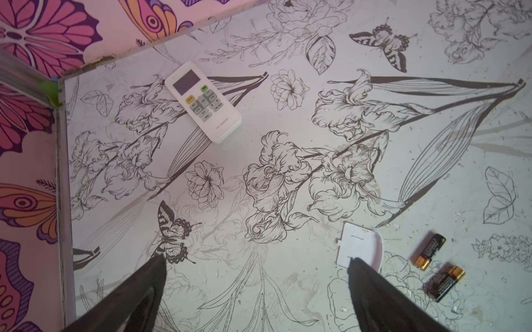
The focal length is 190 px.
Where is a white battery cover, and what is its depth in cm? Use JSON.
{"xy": [359, 244], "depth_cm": 22.0}
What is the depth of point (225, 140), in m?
0.27
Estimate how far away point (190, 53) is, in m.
0.32
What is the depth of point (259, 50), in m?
0.30
